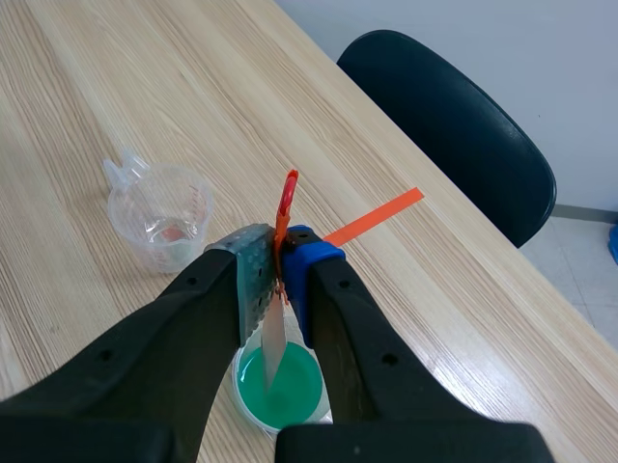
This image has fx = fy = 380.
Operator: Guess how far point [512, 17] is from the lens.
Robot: about 85.7 cm
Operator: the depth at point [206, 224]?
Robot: about 35.7 cm
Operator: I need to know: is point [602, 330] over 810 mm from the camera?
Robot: yep
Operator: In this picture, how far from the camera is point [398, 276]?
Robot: about 46.6 cm
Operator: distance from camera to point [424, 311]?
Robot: about 45.0 cm
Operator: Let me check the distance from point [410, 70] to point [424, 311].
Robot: about 38.8 cm
